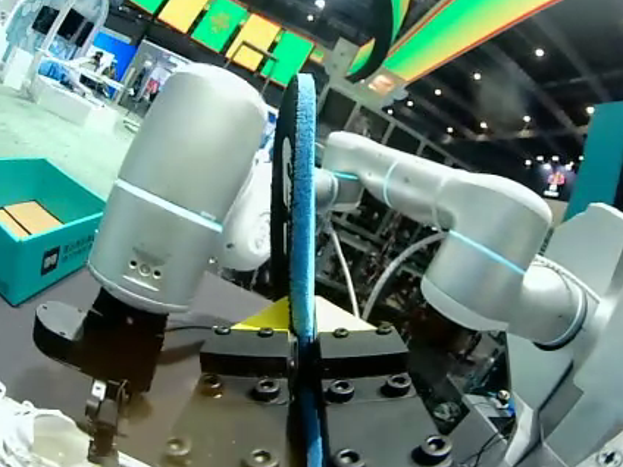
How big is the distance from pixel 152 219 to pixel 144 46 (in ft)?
23.738

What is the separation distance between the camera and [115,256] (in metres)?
0.183

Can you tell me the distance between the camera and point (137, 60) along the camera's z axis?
17.043 feet

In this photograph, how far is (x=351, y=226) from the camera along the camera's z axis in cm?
246.5

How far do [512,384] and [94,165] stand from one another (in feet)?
14.347

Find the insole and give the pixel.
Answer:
[301,203]

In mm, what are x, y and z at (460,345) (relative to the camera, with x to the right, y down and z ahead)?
(1758, 1416, 3283)

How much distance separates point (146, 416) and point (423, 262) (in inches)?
103.61

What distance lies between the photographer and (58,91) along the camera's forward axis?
351.2 cm

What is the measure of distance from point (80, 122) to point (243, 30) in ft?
12.884

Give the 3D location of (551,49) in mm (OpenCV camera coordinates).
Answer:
(3901, -2767, 3198)

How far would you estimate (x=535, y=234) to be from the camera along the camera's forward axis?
0.982 feet

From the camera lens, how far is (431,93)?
6.114 metres

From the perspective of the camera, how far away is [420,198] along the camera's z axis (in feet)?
1.339

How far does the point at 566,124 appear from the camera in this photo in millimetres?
4465

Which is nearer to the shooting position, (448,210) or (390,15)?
(448,210)

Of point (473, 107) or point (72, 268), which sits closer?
point (72, 268)

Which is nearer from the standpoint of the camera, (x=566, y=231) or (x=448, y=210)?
(x=448, y=210)
